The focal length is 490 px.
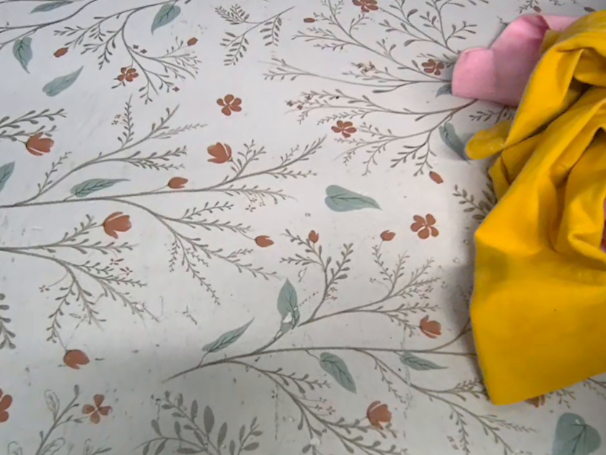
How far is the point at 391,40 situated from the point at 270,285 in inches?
8.36

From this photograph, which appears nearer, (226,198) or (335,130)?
(226,198)

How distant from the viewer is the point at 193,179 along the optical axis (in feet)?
0.94

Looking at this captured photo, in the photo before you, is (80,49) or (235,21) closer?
(80,49)

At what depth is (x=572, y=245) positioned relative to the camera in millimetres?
244

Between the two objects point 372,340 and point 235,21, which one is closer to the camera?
point 372,340

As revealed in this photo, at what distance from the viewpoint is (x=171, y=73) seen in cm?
33.5

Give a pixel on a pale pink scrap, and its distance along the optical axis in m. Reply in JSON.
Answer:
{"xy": [497, 58], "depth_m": 0.351}

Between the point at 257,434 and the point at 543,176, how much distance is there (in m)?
0.18

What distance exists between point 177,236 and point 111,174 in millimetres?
57

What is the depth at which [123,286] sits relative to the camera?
0.24m

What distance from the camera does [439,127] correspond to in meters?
0.34

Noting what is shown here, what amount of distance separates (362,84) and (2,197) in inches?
9.19

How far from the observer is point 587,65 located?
27.2 centimetres

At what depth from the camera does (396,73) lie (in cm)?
36.0

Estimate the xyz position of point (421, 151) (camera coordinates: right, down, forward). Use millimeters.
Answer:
(73, -42, 322)

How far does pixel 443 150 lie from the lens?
12.74 inches

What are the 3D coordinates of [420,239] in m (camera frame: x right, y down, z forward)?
(0.065, 0.008, 0.282)
